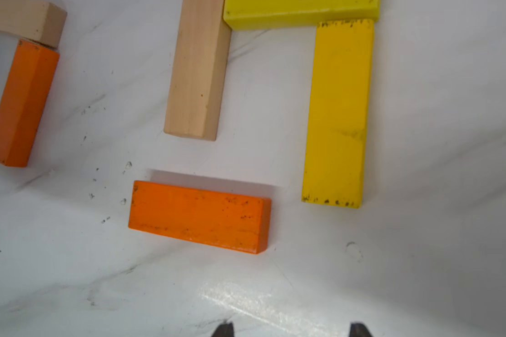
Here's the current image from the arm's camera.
Q: I need the width of the loose orange block at (200, 216). (Unit: millimetres) Just the number.
A: 29
Q: What's the z-distance of the loose orange block at (200, 216) from the camera (millimetres)? Just the number.
A: 176
